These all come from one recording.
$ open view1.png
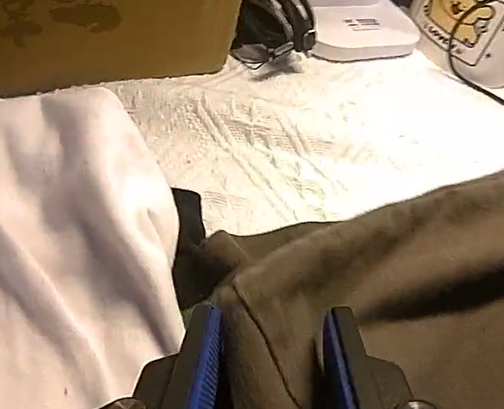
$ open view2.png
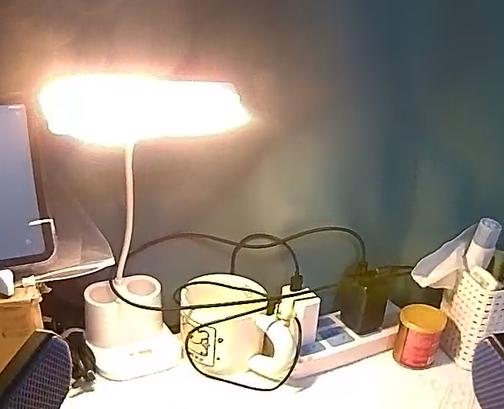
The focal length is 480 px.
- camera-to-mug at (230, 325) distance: 49 cm.
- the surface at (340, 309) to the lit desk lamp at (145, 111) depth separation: 18 cm.
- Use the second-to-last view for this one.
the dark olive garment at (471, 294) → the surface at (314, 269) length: 6 cm.
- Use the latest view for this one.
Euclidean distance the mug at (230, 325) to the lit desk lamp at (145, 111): 24 cm.
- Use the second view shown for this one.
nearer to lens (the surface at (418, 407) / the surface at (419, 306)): The surface at (418, 407).
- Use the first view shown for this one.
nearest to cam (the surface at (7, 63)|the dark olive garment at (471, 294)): The dark olive garment at (471, 294).
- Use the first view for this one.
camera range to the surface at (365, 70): 28 cm.
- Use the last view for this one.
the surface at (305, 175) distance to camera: 51 cm.
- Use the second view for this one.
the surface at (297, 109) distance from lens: 47 cm.
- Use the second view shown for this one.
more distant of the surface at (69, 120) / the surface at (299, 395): The surface at (299, 395).
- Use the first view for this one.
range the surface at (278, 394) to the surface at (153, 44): 17 cm.
